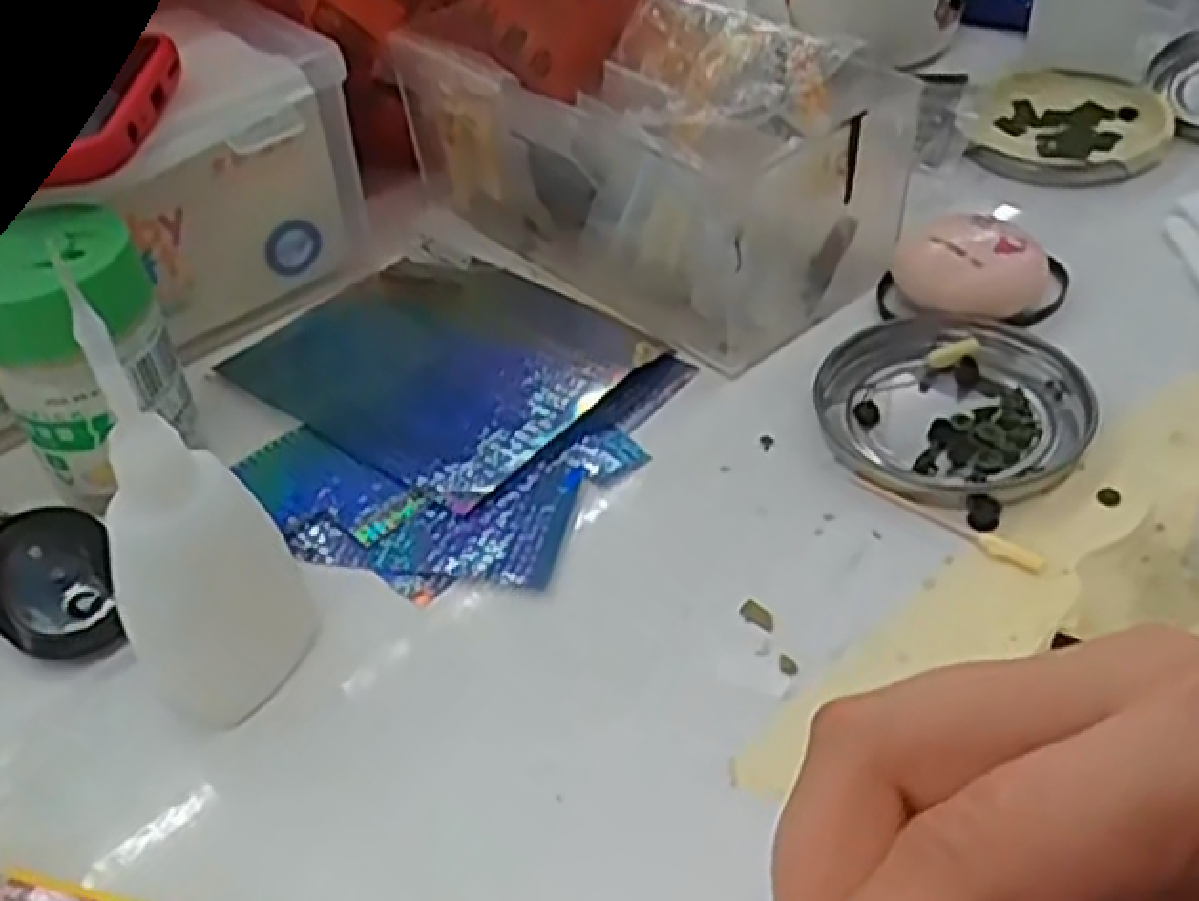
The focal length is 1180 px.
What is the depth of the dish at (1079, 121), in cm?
47.6
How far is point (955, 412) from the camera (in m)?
0.35
